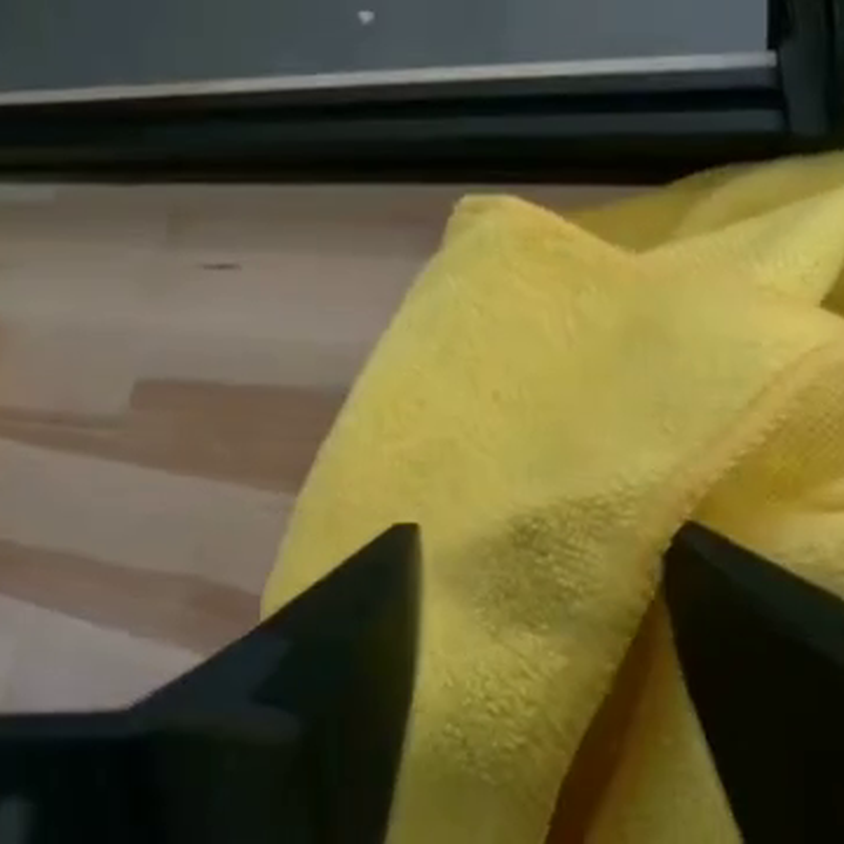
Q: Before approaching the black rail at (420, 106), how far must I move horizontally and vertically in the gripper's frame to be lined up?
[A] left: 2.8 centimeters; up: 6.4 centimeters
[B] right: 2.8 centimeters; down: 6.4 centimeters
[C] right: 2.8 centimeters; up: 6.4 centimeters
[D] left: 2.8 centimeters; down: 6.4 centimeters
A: A
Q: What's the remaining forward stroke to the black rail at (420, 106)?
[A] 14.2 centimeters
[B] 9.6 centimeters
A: A
